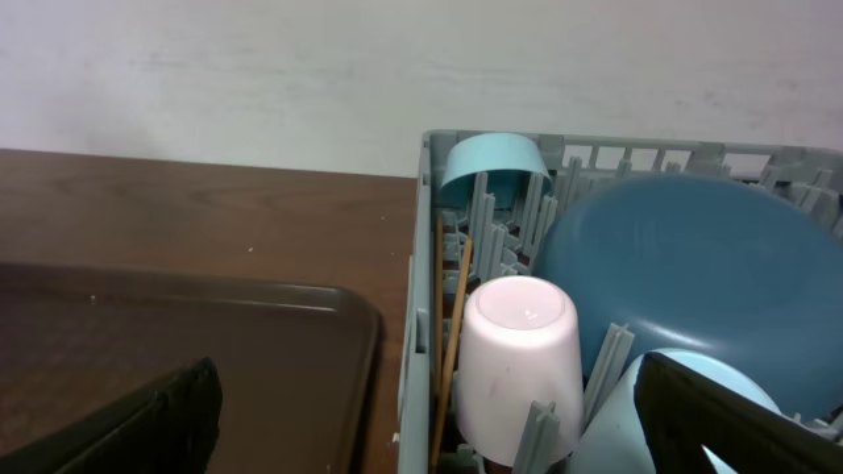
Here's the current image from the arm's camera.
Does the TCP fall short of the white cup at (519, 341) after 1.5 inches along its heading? yes
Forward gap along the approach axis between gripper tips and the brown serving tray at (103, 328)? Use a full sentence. Depth-wise, along the approach, the brown serving tray at (103, 328) lies in front of the fingers by 7.9 inches.
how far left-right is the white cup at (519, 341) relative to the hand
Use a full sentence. The side-to-side move that centers the gripper on the white cup at (519, 341) is 1.8 inches to the right.
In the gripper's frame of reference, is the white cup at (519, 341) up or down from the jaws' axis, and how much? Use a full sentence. In the gripper's own frame, the vertical correction needed to align with the white cup at (519, 341) is 2.2 inches down.
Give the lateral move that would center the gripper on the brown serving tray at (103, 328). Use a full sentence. The lateral move that lines the hand up with the brown serving tray at (103, 328) is 9.8 inches to the left.
